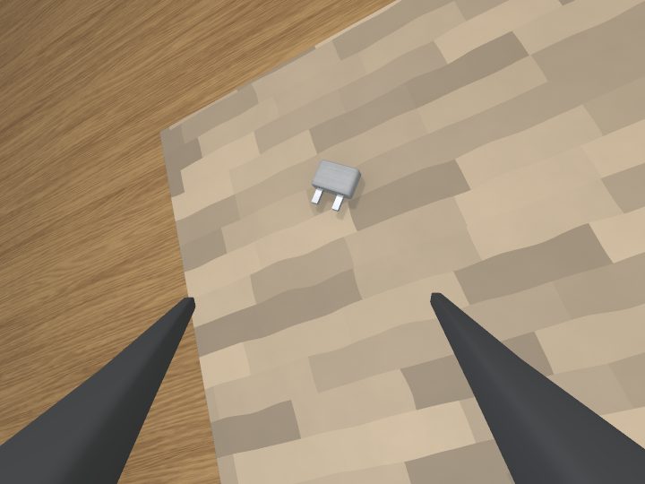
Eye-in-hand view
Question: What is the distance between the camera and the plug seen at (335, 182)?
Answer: ~288mm

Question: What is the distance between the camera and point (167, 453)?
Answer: ~1161mm

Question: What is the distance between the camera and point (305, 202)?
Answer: ~311mm

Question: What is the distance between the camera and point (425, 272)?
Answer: ~263mm

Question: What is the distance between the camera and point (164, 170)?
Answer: ~1452mm

